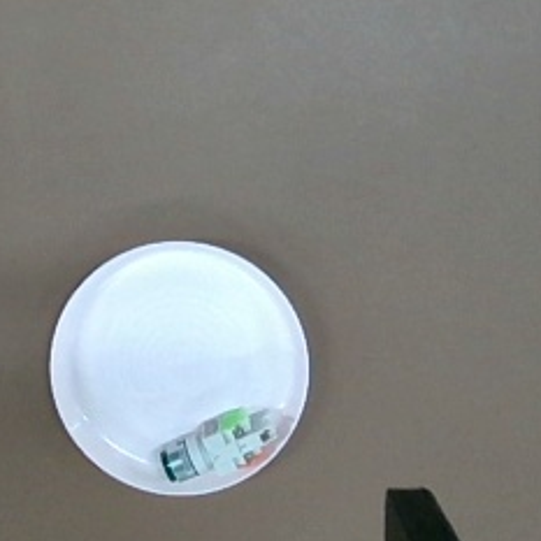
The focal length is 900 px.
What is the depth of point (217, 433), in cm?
63.8
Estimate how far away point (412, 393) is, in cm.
64.9
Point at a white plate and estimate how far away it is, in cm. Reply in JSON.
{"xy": [179, 335], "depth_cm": 64.9}
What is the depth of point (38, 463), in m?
0.67
